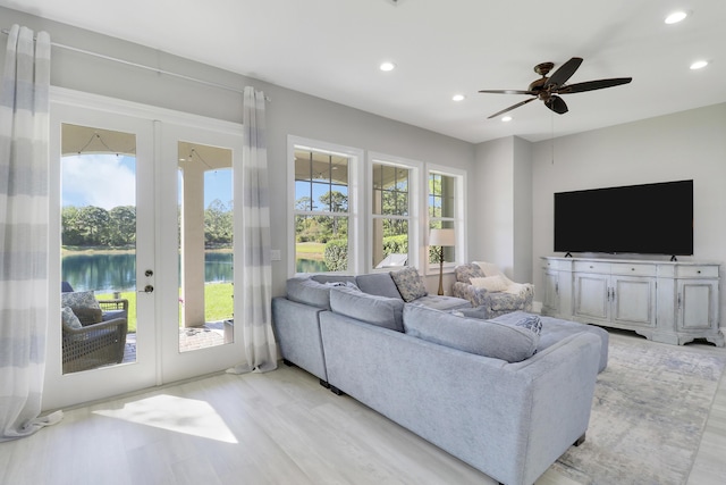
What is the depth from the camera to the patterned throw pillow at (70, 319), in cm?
265.5
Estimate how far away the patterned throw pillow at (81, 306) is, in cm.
272.1
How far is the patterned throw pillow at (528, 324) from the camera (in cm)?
223.0
